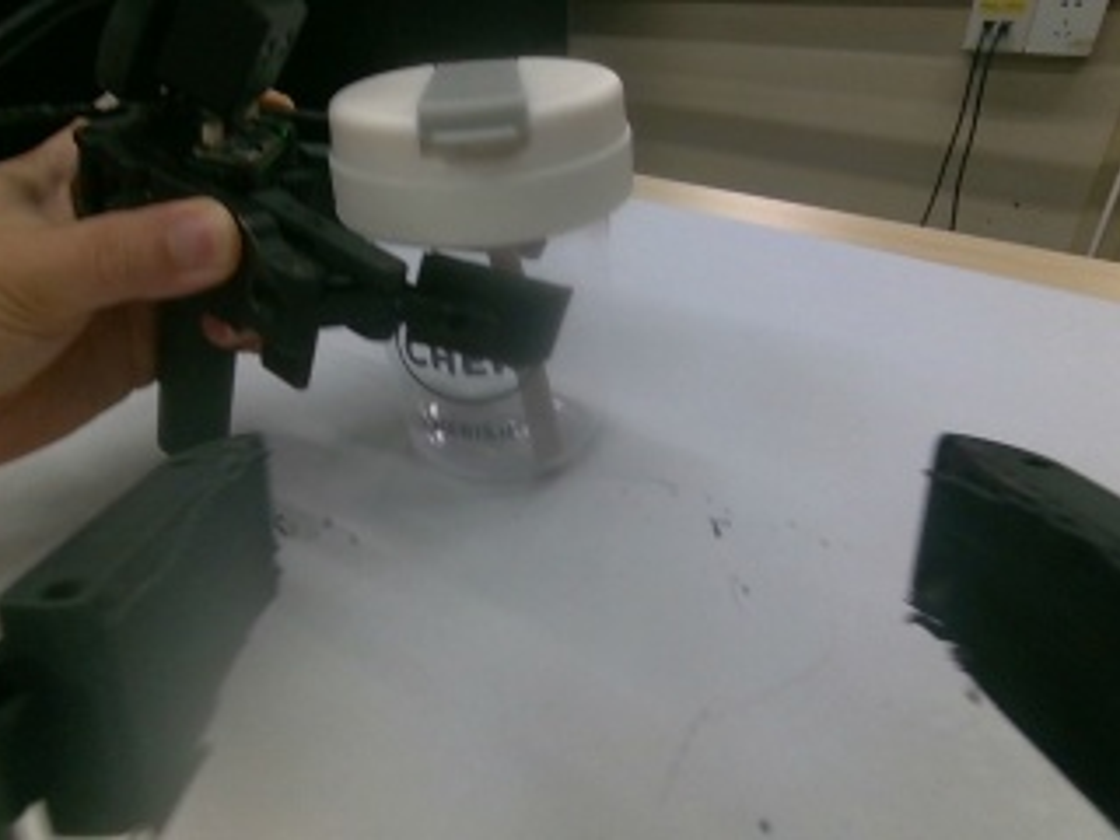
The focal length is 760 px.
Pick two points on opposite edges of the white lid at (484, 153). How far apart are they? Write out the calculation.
Actual size ≈ 7.5 cm
Endpoints: (334, 166), (627, 142)
Size in pixels = √((627 - 334)² + (166 - 142)²) = 294 px
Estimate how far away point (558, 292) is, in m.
0.20
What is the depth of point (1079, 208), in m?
1.24
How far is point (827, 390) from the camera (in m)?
0.28
